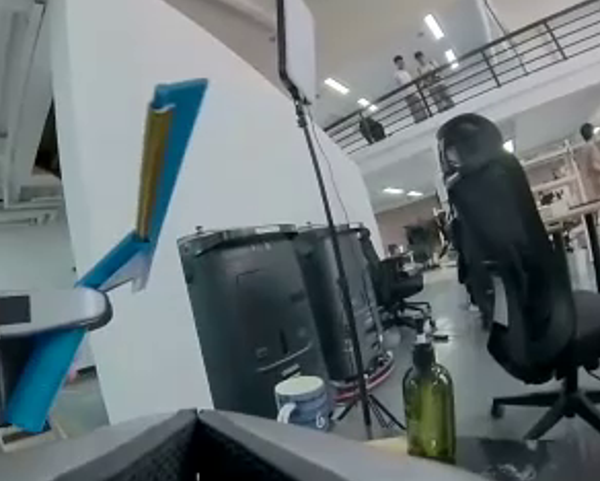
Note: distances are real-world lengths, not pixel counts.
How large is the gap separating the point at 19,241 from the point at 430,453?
4.47 metres

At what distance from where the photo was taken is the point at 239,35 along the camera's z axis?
216.53 inches

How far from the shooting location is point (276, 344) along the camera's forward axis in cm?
120.4

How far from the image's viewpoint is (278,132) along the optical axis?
3033mm

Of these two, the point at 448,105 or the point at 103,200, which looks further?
the point at 448,105

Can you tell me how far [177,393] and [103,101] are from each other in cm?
84.5

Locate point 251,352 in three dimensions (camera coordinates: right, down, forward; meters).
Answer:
(-0.166, 0.419, 1.112)

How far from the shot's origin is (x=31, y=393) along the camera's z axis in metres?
0.14

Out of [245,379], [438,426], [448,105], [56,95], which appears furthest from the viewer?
[448,105]

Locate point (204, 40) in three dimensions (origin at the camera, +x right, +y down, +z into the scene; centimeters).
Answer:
(-80.2, -196.7, 266.6)

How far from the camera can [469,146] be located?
0.96 meters

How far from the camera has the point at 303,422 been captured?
41.9 centimetres

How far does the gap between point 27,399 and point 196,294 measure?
100.4 centimetres

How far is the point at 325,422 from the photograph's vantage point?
44.1 cm

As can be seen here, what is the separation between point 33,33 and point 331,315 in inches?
89.67

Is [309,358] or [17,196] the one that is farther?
[17,196]

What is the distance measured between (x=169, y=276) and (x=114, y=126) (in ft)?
1.49

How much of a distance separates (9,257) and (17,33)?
2885 mm

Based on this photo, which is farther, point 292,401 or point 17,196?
point 17,196

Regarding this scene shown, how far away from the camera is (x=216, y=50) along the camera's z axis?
275.5 cm

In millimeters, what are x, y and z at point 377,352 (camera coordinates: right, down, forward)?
(518, 705, 1995)

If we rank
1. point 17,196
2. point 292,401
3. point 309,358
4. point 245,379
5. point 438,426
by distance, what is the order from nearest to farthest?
point 438,426
point 292,401
point 245,379
point 309,358
point 17,196

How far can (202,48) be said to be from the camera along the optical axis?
258.2 cm
